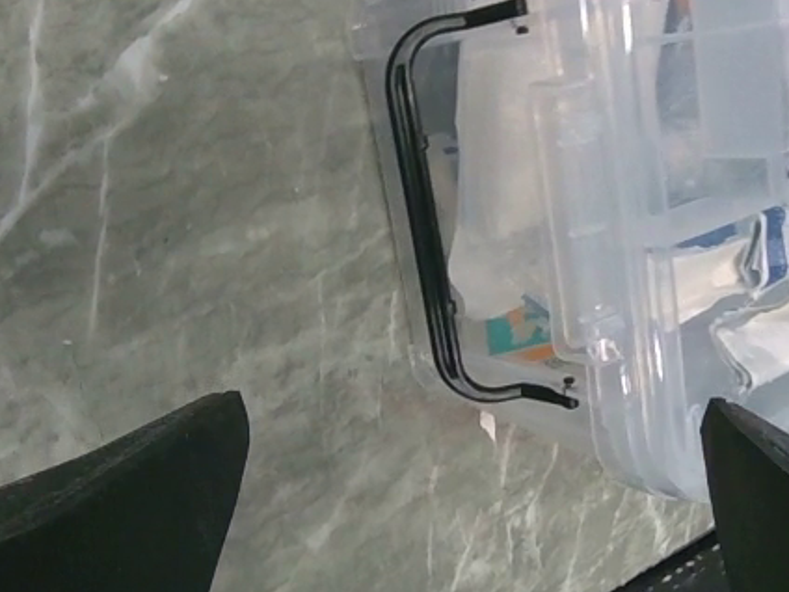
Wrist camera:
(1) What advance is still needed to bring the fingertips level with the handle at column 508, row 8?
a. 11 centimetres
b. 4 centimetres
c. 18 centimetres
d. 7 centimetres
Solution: a
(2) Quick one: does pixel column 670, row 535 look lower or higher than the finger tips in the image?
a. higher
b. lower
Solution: b
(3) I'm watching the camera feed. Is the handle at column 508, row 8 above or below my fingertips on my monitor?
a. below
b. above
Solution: b
